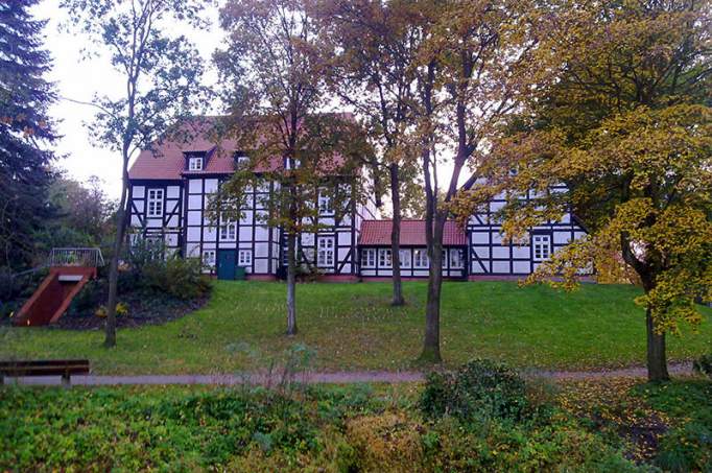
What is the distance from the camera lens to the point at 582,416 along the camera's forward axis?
8.45 meters

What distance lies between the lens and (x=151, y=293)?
22.0 metres

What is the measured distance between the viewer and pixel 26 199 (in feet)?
69.7

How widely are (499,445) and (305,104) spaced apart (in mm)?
13115

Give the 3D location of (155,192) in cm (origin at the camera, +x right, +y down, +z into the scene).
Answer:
(-1282, -280, 3522)

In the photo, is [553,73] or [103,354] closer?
[553,73]

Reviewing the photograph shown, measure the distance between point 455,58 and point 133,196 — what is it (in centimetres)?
2741

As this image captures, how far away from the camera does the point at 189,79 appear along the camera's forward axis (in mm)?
15133

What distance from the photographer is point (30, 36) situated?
22625mm

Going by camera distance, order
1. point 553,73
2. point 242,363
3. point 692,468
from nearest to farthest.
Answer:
point 692,468, point 553,73, point 242,363

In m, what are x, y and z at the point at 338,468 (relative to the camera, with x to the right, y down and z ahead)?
(-0.20, 2.71, 6.45)

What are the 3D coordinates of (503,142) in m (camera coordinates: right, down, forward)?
(2.84, -1.80, 10.60)

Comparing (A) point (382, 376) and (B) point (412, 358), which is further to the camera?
(B) point (412, 358)

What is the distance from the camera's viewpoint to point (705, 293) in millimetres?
8945

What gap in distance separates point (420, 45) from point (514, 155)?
5.16m

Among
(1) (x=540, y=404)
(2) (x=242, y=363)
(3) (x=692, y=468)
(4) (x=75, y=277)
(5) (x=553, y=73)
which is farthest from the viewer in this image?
(4) (x=75, y=277)

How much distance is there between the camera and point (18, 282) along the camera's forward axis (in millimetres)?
21797

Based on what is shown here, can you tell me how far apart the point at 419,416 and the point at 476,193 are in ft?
16.4

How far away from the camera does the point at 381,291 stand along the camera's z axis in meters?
25.0

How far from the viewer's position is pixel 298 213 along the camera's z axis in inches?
681

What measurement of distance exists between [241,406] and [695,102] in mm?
9874

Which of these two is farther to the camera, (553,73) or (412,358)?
(412,358)

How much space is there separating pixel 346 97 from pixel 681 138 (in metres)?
10.8
